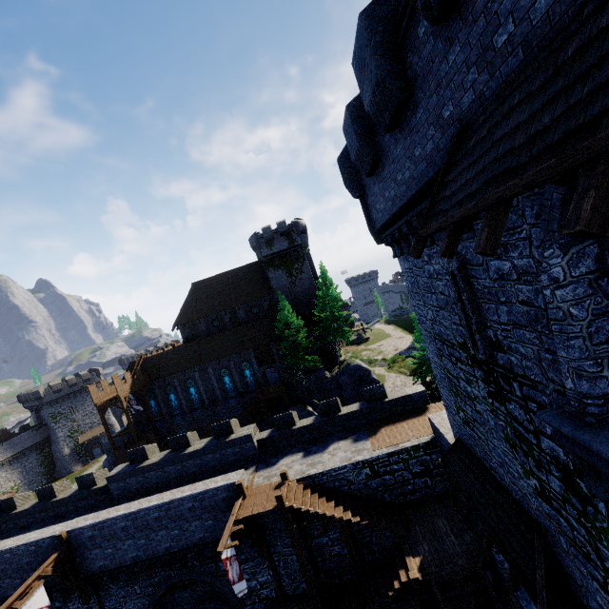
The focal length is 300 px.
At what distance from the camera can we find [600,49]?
2193 mm

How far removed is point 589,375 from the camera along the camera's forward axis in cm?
414

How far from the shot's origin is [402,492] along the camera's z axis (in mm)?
15336

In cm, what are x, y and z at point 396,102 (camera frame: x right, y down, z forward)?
(180, -396, 597)

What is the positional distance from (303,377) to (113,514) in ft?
86.3

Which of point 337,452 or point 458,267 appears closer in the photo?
point 458,267

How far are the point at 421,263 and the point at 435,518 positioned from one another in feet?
40.2

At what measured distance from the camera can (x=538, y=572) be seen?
22.9 ft

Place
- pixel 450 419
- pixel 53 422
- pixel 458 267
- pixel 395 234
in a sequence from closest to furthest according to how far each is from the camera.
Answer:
pixel 458 267
pixel 395 234
pixel 450 419
pixel 53 422

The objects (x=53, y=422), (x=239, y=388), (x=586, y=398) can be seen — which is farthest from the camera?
(x=53, y=422)

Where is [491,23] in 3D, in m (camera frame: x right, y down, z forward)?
(2.16, -3.25, 3.52)

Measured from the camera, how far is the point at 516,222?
477cm

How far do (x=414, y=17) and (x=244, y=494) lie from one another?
18.0 metres

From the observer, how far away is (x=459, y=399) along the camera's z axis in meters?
10.2

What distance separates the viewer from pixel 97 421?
207 feet

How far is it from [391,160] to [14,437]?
75369mm

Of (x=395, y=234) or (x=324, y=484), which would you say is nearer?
(x=395, y=234)

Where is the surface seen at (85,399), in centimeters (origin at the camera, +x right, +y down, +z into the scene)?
(-4484, 1936, 6225)

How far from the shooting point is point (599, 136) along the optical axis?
194cm

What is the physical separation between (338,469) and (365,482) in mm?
1543

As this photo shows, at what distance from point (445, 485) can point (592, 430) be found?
13.7 m

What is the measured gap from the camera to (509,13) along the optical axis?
3.25 metres
